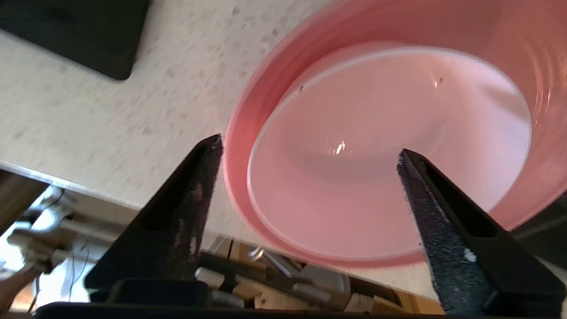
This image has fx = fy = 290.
### I need to know: is the small pale pink plastic bowl near (389, 150) over 9 cm from the camera?
Yep

### Say how far the salmon-pink plastic plate near (546, 88) is from the small pale pink plastic bowl near (389, 150).
Just about 9.2 cm.

### depth of the salmon-pink plastic plate near (546, 88)
Roughly 16.0 cm from the viewpoint.

### I want to know how far point (219, 53) is from the camera.
Around 14.0 cm.

